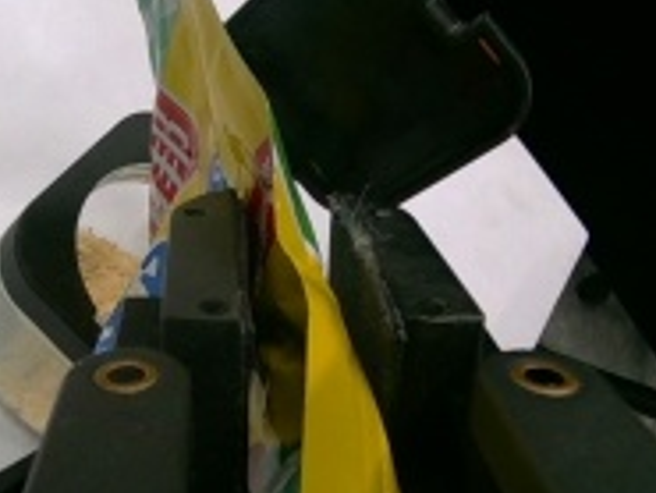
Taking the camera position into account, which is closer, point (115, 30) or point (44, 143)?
point (44, 143)

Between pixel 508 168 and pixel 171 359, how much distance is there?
42.5cm

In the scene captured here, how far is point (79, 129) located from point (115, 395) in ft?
0.816

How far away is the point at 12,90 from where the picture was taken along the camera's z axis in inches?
11.15

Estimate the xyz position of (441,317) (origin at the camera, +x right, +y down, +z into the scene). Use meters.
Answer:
(0.011, 0.007, 0.083)

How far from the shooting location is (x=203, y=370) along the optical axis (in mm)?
80

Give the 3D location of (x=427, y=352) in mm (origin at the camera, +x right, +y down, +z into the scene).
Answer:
(10, 11, 83)

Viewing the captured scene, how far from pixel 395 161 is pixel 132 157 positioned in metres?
0.074

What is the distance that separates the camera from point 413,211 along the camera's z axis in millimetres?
414

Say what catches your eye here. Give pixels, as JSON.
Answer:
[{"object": "clear container", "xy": [30, 306]}]

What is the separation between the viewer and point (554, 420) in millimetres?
73

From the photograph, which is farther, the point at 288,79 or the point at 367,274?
the point at 288,79

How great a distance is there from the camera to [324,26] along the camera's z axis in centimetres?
21.0

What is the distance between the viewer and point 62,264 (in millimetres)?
189

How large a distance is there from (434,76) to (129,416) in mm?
159

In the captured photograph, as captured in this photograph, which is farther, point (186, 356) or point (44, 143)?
point (44, 143)

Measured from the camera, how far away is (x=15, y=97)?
284 millimetres

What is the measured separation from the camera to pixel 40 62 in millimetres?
296
